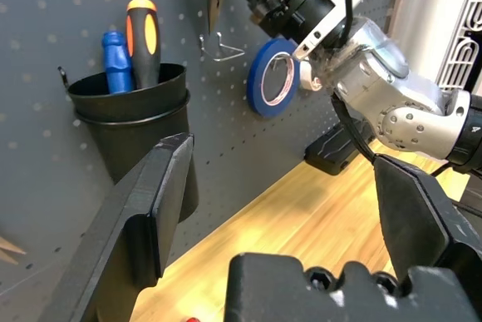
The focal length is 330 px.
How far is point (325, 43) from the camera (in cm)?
26.5
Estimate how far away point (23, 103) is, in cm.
24.3
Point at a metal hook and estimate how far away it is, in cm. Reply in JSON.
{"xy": [238, 52], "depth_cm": 40.3}
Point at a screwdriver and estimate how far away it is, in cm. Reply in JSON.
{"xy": [141, 22], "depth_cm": 26.2}
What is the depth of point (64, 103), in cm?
26.5
